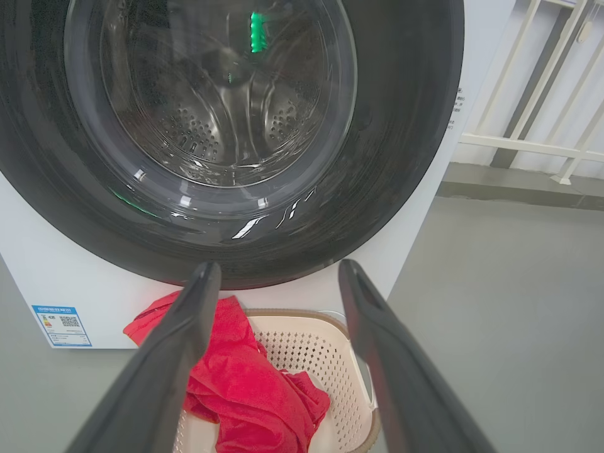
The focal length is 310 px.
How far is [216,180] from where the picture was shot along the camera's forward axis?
410mm

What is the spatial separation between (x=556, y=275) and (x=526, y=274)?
0.105 metres

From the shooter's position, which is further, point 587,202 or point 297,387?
point 587,202

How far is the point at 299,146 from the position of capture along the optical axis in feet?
1.272

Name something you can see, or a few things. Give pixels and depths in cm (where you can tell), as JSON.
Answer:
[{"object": "steel drum", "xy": [202, 126]}, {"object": "door", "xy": [392, 145], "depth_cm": 33.2}]

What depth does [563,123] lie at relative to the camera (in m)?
1.241

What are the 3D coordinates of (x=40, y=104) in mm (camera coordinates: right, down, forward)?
(-263, -123, 277)

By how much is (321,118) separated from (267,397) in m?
0.367

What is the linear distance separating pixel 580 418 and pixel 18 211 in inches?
38.11

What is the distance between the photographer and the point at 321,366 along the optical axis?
523 millimetres

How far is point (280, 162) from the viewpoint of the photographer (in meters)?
0.401

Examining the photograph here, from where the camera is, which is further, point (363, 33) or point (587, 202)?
point (587, 202)

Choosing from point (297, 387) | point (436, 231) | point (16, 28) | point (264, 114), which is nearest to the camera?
point (16, 28)

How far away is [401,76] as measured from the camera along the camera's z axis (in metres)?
0.295

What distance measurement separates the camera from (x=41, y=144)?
0.938ft

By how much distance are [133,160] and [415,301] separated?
70.4cm

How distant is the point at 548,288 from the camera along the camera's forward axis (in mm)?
912

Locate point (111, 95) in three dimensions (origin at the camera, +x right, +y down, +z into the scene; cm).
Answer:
(-22.5, -15.5, 33.5)
